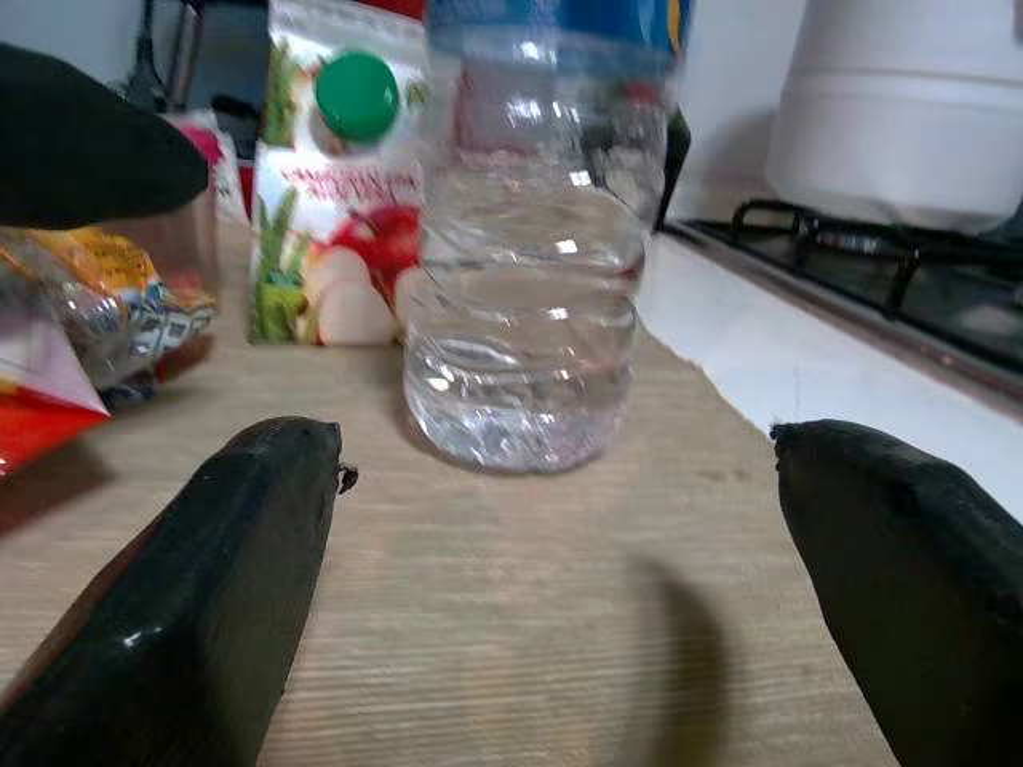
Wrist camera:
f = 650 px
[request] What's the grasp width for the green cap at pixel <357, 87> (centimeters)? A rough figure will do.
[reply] Around 3 centimeters.
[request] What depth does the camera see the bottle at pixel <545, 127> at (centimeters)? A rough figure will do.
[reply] Around 14 centimeters.
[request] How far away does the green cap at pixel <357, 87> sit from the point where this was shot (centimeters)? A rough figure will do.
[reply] Around 23 centimeters.
